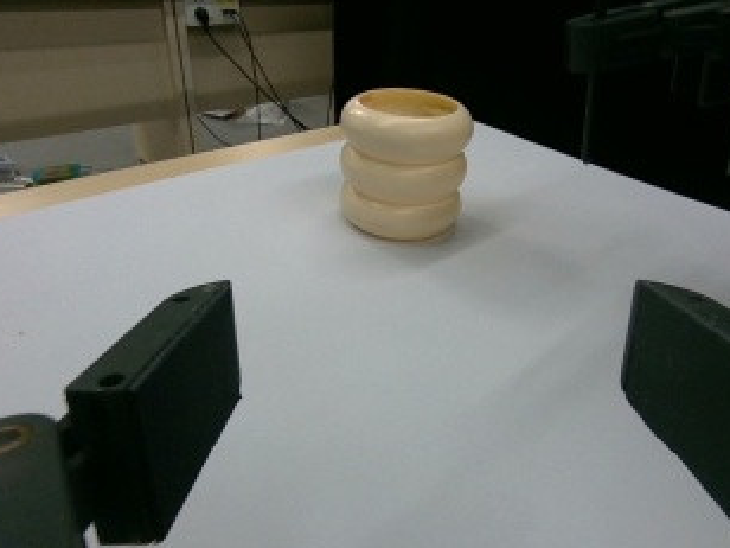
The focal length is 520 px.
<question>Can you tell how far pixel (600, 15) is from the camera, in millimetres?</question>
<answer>About 252 millimetres.</answer>
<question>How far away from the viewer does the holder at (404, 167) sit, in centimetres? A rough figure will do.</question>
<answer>About 38 centimetres.</answer>
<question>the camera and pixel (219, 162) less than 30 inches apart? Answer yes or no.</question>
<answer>Yes.</answer>
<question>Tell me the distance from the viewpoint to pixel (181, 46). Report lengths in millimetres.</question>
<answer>About 1571 millimetres.</answer>
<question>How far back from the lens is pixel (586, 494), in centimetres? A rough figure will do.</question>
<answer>About 23 centimetres.</answer>
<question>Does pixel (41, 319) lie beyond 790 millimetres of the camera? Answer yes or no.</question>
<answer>No.</answer>
